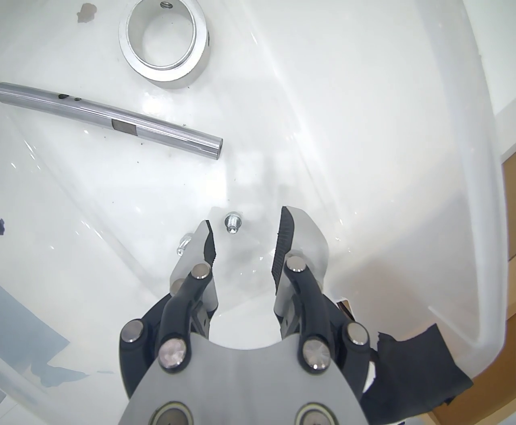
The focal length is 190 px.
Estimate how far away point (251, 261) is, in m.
0.169
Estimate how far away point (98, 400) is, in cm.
24.0
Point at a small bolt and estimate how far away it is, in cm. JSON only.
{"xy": [232, 222], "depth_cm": 15.3}
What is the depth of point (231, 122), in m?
0.134
